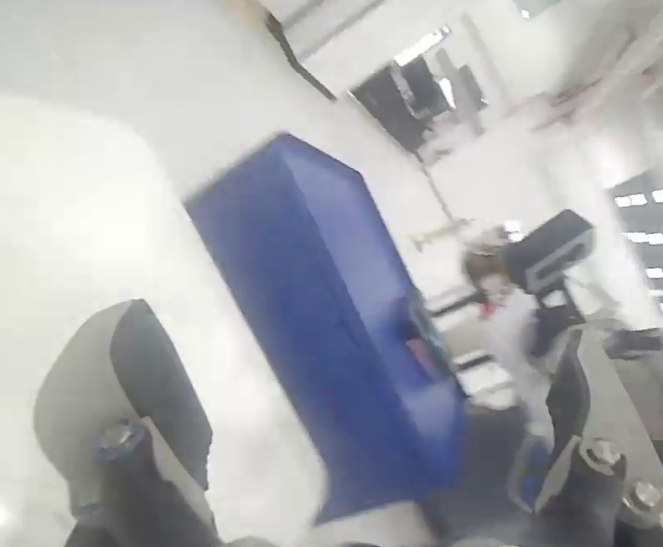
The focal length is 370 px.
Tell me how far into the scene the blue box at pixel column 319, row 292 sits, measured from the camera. 61.6 cm.
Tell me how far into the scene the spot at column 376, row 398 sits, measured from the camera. 59.3 cm.
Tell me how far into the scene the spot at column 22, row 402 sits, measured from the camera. 32.1 cm.
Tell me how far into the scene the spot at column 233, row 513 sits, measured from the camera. 40.8 cm.
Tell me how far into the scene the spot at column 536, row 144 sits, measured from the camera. 472.0 cm.
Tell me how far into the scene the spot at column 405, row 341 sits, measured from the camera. 70.8 cm.
